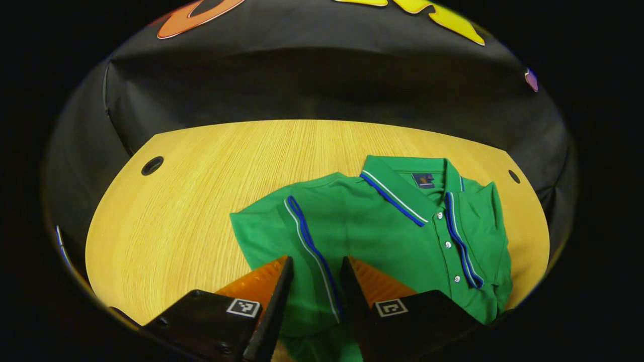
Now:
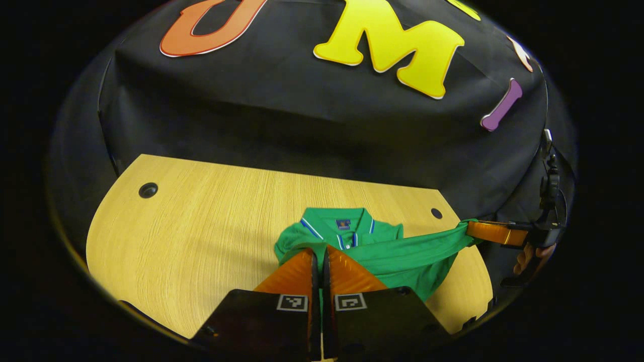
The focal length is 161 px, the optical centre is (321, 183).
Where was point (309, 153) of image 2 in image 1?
[358, 89]
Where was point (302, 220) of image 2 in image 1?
[363, 174]
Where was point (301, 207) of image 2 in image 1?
[358, 158]
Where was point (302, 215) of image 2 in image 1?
[362, 167]
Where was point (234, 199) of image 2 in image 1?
[256, 155]
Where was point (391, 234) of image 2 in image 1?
[485, 196]
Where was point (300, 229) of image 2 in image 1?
[362, 190]
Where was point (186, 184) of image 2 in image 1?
[197, 149]
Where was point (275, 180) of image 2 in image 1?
[316, 128]
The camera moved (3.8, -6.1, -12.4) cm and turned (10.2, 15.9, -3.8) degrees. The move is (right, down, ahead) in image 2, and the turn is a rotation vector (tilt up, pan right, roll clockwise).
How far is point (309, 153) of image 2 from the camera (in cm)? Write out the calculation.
Match in image 1: (358, 89)
Lens distortion: too large to triangulate
Depth by eye ≈ 42.7 cm
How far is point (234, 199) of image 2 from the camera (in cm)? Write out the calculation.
Match in image 1: (256, 155)
Lens distortion: too large to triangulate
Depth by eye ≈ 32.8 cm
